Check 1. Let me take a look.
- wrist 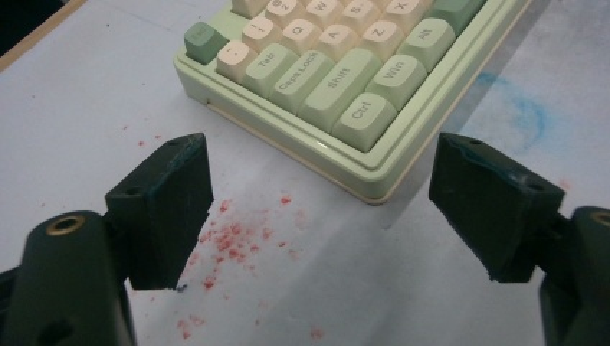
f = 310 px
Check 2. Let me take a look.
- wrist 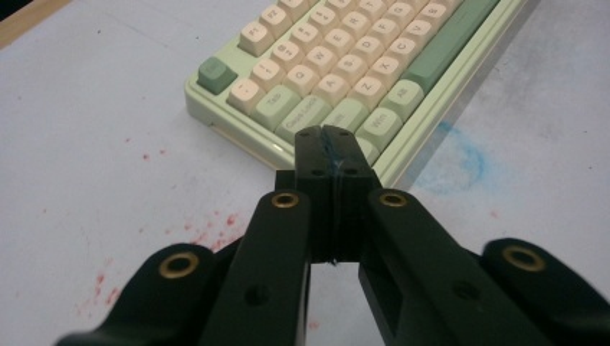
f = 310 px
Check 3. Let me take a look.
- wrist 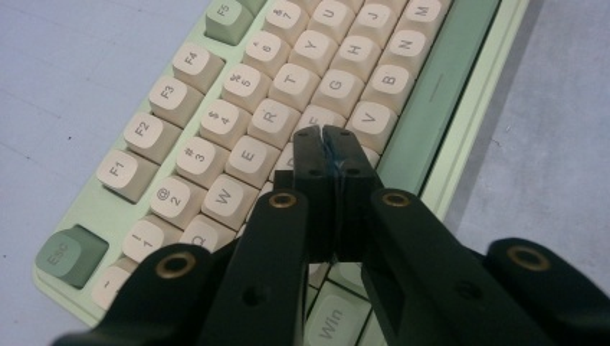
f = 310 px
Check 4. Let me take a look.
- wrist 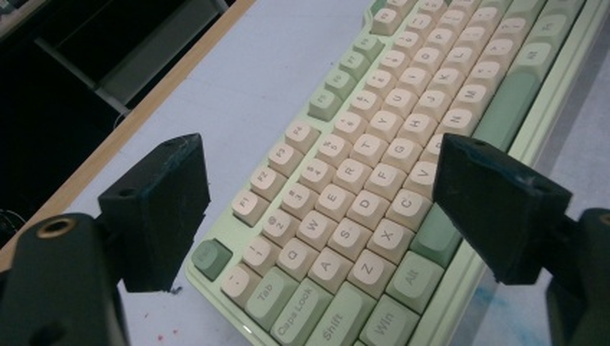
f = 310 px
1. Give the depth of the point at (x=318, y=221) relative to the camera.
The point at (x=318, y=221) sits about 16.9 centimeters away.
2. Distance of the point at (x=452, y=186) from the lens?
Around 9.4 centimeters.
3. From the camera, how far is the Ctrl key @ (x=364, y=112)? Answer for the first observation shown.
About 12.3 centimeters from the camera.
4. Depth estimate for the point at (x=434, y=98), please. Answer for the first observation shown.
Maybe 12.8 centimeters.
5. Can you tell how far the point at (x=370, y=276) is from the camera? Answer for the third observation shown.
Roughly 8.2 centimeters.
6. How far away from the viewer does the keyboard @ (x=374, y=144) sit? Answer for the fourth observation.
About 18.2 centimeters from the camera.
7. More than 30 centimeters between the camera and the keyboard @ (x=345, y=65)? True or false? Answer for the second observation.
false
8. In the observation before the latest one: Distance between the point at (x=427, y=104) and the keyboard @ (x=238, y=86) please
The distance is about 7.8 centimeters.
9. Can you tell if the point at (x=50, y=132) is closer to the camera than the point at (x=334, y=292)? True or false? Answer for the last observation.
false
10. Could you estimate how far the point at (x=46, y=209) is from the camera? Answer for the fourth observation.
38.8 centimeters.
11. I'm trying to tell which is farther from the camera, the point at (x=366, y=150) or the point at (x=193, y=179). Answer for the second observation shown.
I think the point at (x=193, y=179).
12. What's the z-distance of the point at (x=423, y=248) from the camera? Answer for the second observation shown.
Estimated at 6.2 centimeters.
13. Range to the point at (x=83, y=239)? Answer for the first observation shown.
About 6.5 centimeters.
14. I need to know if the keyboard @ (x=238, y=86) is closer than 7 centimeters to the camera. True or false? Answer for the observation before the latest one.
false
